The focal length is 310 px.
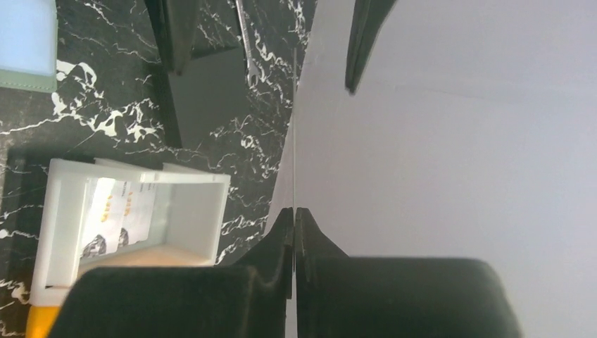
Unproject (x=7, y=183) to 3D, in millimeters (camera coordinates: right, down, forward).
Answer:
(-227, 9, 235)

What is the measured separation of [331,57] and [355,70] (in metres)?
0.659

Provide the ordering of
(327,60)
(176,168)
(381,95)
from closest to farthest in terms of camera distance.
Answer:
1. (176,168)
2. (381,95)
3. (327,60)

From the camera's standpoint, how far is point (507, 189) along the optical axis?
606 mm

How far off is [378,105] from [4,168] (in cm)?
63.6

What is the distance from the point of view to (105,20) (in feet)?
0.922

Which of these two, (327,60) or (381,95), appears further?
(327,60)

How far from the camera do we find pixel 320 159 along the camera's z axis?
2.370 ft

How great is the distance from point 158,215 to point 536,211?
0.674 m

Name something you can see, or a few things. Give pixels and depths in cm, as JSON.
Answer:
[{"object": "printed card", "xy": [117, 214], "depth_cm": 32.7}, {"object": "thin credit card", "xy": [293, 134], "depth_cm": 74.8}, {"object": "white bin", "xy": [191, 204], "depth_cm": 39.6}]

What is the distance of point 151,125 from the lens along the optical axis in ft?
1.164

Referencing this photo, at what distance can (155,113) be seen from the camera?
356mm

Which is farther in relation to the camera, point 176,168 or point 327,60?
point 327,60

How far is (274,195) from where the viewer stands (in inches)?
29.19

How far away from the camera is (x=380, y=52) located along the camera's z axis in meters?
0.710

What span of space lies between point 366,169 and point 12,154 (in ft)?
1.932

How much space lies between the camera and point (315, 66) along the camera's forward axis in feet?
2.466

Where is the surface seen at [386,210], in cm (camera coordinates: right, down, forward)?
(19.0, 8.5, 66.7)
